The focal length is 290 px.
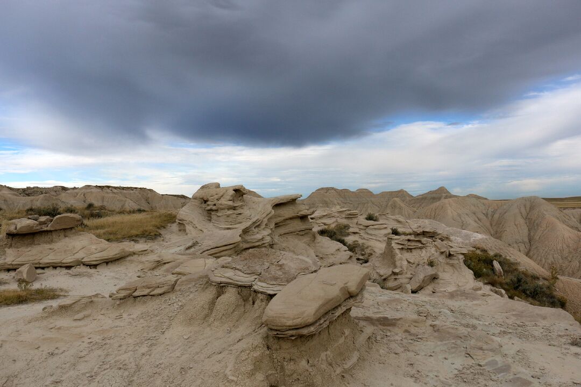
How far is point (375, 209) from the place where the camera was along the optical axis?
53.2 m

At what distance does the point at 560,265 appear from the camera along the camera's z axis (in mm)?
30812

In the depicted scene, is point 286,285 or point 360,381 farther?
point 286,285

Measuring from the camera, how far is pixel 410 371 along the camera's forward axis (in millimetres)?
4219

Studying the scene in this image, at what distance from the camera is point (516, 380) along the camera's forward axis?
12.9 feet

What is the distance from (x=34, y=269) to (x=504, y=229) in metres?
51.8

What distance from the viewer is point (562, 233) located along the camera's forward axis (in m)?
35.6

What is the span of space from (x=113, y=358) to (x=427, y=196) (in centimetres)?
6594

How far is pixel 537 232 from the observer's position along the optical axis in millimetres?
38781

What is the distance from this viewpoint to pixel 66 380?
4008 millimetres

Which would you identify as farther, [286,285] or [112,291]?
[112,291]

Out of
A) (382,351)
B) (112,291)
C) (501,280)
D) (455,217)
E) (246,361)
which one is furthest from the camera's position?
(455,217)

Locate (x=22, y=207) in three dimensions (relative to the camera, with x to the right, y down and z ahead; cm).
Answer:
(-3126, 166, 3391)

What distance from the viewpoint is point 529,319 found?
6.50 m

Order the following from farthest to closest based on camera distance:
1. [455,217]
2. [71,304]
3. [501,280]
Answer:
[455,217] > [501,280] > [71,304]

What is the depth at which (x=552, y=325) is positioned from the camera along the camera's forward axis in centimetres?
608

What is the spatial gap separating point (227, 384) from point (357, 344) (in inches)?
81.9

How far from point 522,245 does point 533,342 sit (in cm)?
4292

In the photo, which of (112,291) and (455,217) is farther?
(455,217)

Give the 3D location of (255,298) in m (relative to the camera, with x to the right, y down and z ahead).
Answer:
(-0.62, 1.86, 5.14)

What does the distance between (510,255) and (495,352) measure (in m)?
20.9

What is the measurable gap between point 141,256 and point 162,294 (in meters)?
5.36

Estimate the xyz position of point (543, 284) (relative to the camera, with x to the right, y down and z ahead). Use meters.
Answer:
(11.25, 4.05, 12.93)
